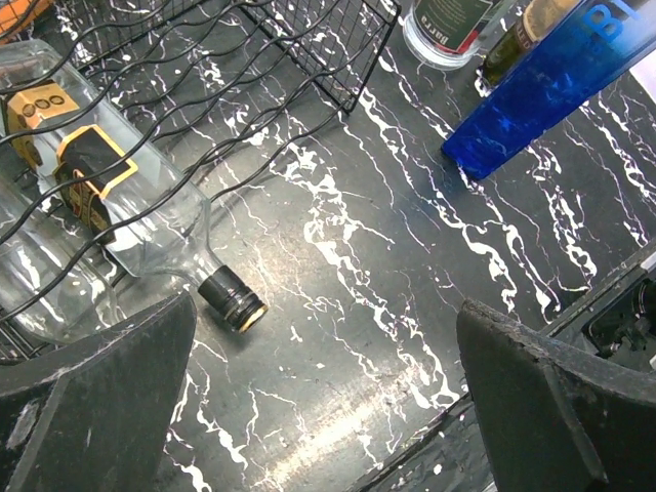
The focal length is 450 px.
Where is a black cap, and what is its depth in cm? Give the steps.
Pixel: (223, 289)
Edge pixels: (210, 276), (255, 322)
Span in pixels = √((255 − 210)² + (322 − 276)²) = 64 px
Physical span ≈ 4.8 cm
Depth = focal length × physical span / span in pixels = 450 × 4.8 / 64 = 33.8 cm
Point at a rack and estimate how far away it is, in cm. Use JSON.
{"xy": [320, 38], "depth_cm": 49.4}
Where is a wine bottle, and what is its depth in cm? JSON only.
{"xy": [160, 245], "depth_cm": 31.7}
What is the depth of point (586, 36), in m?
0.316
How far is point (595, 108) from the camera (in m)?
0.574
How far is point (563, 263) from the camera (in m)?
0.490
